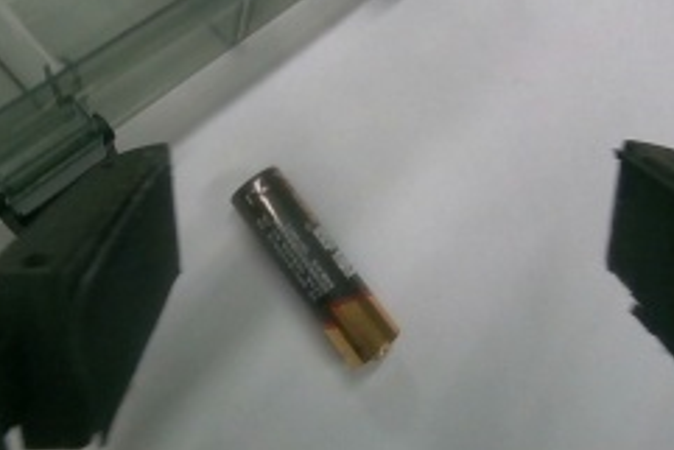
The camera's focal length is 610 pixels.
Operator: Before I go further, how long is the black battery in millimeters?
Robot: 49 millimeters.
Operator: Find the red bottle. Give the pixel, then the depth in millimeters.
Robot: Not in frame.
